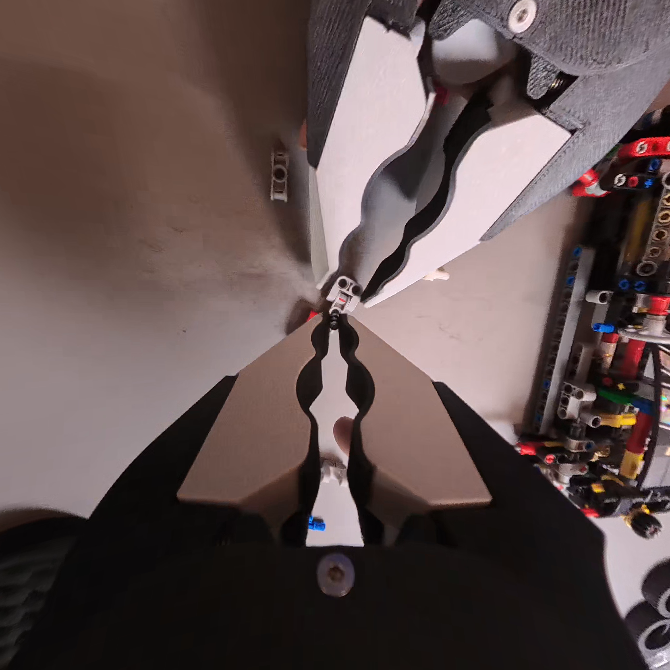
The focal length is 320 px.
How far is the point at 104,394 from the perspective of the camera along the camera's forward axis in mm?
179

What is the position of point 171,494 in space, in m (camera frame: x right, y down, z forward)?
(-0.033, 0.032, 0.064)

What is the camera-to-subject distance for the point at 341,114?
0.10 meters

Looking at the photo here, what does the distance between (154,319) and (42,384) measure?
0.229ft

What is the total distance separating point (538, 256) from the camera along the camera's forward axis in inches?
7.47

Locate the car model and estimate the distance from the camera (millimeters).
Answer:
(641,337), 149 millimeters

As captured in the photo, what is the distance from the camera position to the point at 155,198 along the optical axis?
0.526ft

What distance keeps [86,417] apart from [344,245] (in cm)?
17.1

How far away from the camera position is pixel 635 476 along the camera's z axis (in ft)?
0.60

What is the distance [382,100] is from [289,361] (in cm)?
8.1

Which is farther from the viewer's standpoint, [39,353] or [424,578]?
[39,353]

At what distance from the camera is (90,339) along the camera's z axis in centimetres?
17.1

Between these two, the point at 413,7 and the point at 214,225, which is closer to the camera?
the point at 413,7

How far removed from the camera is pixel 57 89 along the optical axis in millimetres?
146

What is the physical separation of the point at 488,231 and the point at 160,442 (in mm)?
126

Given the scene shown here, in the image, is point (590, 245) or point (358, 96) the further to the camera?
point (590, 245)

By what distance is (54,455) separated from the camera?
0.602ft

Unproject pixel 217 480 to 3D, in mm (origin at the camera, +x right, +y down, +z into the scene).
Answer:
(-24, 30, 66)
